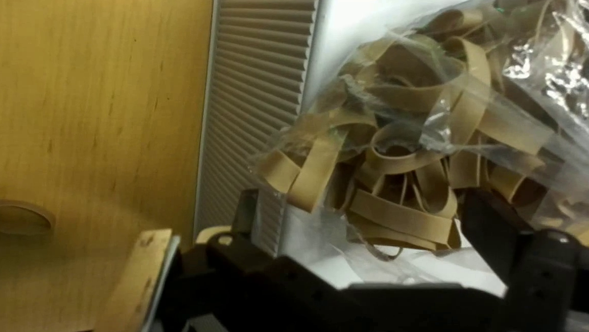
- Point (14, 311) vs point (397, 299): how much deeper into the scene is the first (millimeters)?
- ~216mm
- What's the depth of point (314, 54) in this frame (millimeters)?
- ~194mm
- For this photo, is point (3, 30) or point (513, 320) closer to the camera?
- point (513, 320)
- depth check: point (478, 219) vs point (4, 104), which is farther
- point (4, 104)
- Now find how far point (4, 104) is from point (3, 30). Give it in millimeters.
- ~50mm
